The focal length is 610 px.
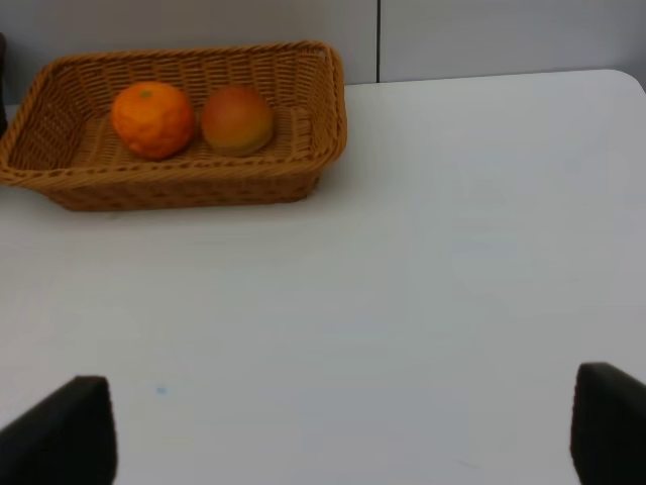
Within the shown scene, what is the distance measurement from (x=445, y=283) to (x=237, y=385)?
0.181 metres

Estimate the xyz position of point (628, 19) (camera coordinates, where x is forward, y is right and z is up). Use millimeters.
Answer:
(636, 319, 236)

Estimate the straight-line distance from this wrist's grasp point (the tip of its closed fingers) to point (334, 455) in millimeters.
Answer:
294

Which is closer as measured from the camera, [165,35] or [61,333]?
[61,333]

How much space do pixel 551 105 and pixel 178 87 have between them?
390 mm

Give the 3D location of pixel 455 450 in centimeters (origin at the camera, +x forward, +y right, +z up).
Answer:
(39.2, 8.6, -13.0)

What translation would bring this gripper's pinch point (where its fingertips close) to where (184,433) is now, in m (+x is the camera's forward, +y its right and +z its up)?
(0.292, -0.097, -0.095)

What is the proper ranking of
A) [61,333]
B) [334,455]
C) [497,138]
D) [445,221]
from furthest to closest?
[497,138] > [445,221] > [61,333] > [334,455]

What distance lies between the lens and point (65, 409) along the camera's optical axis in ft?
0.333

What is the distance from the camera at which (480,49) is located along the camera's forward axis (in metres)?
0.659

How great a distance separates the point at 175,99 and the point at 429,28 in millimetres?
274

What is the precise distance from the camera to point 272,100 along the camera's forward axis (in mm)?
649

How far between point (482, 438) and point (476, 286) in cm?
12.7

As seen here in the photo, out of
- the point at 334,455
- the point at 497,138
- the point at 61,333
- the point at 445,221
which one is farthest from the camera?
the point at 497,138

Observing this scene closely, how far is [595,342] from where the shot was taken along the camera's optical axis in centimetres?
44.1

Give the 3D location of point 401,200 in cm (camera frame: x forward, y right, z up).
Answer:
(55.5, 7.3, 4.3)

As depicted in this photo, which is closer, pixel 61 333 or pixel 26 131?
pixel 61 333

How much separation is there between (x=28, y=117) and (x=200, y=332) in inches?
10.74

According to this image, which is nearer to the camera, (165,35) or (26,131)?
(26,131)

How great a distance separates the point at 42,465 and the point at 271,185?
0.445 metres

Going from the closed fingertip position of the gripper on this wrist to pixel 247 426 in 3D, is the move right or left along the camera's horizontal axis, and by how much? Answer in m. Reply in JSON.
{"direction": "left", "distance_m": 0.054}

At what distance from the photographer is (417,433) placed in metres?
0.401

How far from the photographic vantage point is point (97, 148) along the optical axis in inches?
24.06

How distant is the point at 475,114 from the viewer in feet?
2.090

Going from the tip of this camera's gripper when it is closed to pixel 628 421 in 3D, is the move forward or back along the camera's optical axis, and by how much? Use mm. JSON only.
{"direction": "back", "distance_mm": 21}

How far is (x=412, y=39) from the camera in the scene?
25.58 inches

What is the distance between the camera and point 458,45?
25.85 inches
